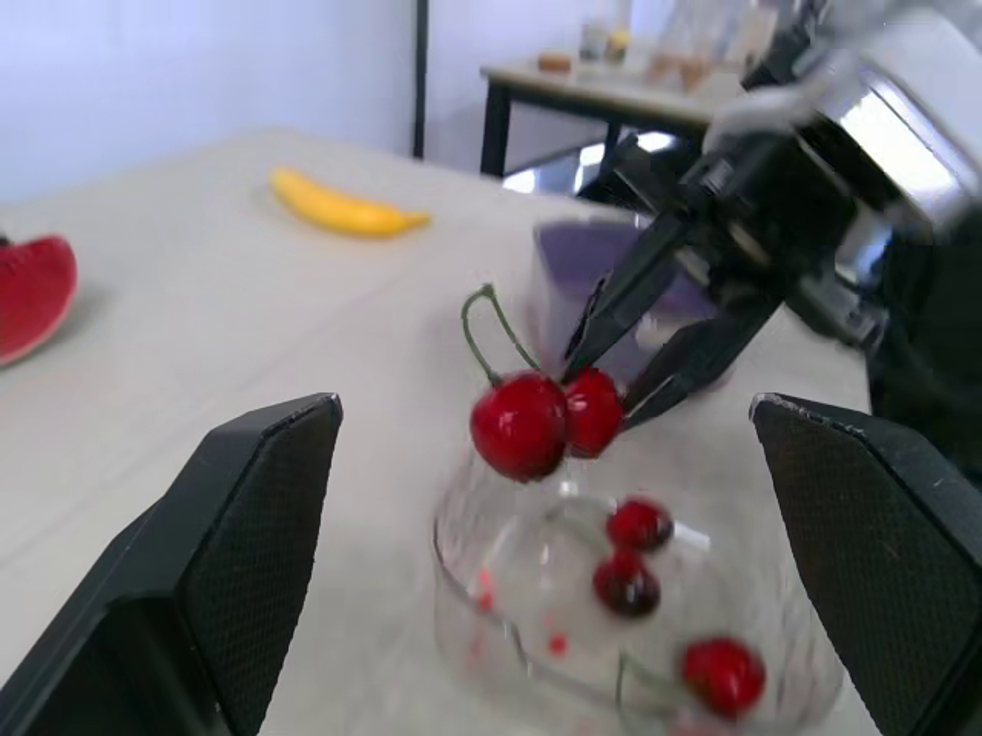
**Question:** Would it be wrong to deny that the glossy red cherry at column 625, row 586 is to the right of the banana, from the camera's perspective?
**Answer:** yes

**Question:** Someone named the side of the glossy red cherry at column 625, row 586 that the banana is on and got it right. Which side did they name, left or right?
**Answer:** left

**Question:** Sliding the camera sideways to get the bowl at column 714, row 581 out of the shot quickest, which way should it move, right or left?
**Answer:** left

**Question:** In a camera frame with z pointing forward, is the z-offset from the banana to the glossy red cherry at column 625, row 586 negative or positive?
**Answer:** negative

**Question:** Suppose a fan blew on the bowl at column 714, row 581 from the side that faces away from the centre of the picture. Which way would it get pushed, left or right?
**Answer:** left

